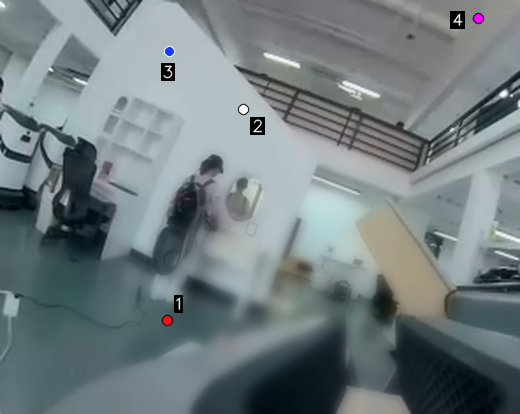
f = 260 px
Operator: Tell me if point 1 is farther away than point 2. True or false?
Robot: false
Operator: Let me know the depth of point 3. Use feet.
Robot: approx. 12.3 ft
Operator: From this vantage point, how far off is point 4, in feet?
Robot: approx. 10.0 ft
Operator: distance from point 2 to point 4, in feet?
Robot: approx. 15.2 ft
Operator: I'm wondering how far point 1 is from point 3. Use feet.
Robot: approx. 11.5 ft
